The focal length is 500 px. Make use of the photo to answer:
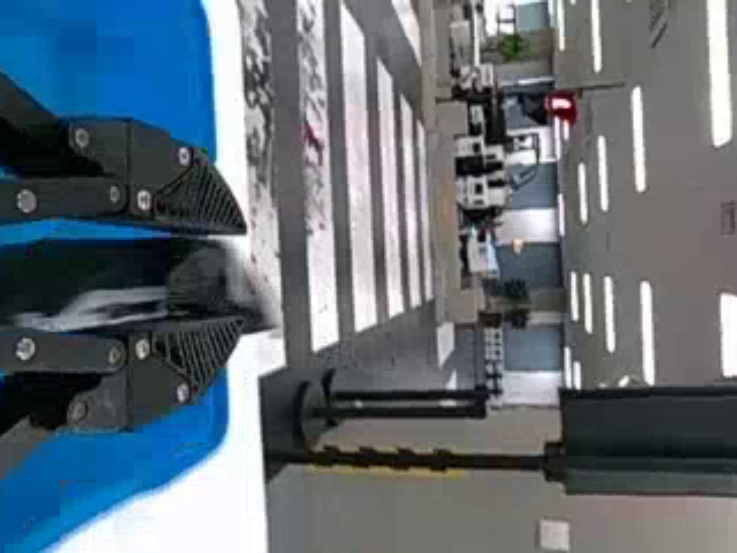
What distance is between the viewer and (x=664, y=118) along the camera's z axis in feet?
15.55

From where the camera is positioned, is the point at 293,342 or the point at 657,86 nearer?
the point at 293,342

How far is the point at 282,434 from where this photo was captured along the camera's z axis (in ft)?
7.18

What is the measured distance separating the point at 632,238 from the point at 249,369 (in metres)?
6.73

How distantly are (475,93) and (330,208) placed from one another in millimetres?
5827

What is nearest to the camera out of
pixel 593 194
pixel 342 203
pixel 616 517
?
pixel 616 517

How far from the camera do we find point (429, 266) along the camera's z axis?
6.07 metres

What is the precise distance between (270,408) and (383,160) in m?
2.58

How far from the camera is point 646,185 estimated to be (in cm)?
549.7

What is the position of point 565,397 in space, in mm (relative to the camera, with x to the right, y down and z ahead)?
(615, 378, 1518)

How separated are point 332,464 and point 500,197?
26.057 ft

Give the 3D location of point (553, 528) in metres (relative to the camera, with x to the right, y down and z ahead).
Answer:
(0.798, 1.088, 2.092)

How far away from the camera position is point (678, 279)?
4.60m

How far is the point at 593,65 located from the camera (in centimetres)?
793.0

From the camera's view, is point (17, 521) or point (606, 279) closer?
point (17, 521)

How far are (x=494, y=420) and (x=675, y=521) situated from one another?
0.87m

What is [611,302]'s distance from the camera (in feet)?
25.01

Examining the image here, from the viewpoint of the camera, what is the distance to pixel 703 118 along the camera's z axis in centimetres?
381.6

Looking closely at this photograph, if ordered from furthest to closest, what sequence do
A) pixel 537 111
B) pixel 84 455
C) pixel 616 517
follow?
1. pixel 537 111
2. pixel 616 517
3. pixel 84 455

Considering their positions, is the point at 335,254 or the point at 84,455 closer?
the point at 84,455

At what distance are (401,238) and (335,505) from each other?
279.6 centimetres

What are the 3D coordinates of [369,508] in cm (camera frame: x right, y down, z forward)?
(0.8, 108.1, 232.9)

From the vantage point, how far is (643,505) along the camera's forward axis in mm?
1998
